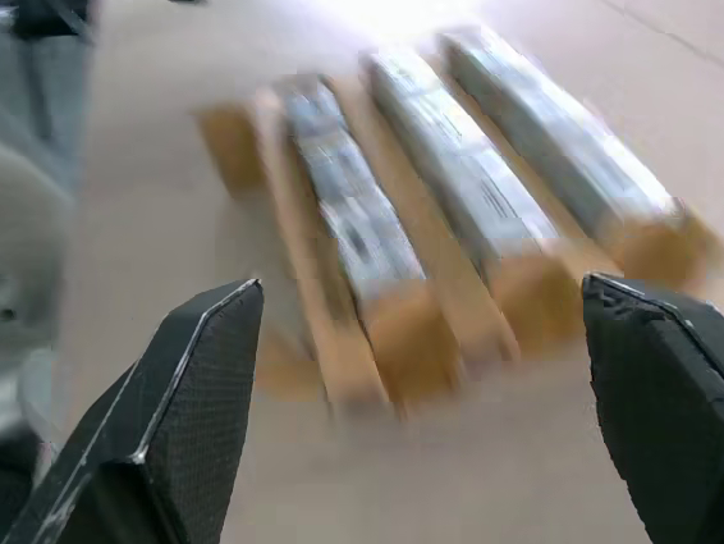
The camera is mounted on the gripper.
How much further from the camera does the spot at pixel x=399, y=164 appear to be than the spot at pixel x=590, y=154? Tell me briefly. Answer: It's 1.2 inches farther away.
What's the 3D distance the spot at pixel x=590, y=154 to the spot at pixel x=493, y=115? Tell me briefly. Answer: 2.1 inches or so.
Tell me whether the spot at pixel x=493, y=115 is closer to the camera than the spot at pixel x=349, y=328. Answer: No.
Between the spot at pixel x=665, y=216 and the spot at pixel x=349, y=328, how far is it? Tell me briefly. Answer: Somewhere around 4.4 inches.
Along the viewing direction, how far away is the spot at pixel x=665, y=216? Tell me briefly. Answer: 6.5 inches, roughly.
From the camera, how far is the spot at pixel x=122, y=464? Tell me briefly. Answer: I'd estimate 2.2 inches.
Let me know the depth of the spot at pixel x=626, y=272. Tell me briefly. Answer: It's 6.8 inches away.
